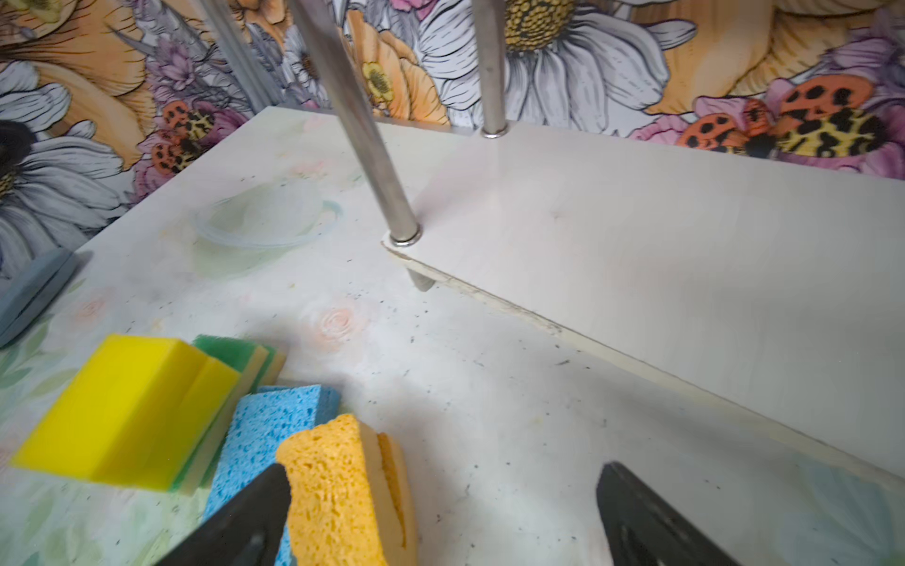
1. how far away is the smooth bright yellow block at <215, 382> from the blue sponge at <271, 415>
4.8 centimeters
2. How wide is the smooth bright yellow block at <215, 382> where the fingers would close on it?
2.7 centimeters
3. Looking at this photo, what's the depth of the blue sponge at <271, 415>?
25.5 centimeters
